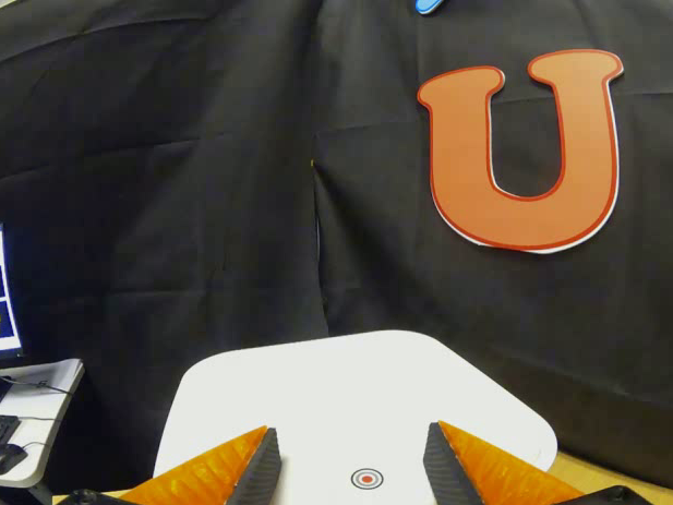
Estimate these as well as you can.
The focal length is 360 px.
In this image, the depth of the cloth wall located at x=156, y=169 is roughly 0.624 m.
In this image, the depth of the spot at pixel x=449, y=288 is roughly 0.479 m.
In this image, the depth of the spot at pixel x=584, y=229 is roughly 0.316 m.
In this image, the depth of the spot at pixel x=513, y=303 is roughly 0.397 m.
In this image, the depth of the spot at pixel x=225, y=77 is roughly 0.619 m.
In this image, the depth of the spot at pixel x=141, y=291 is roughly 0.656 m.
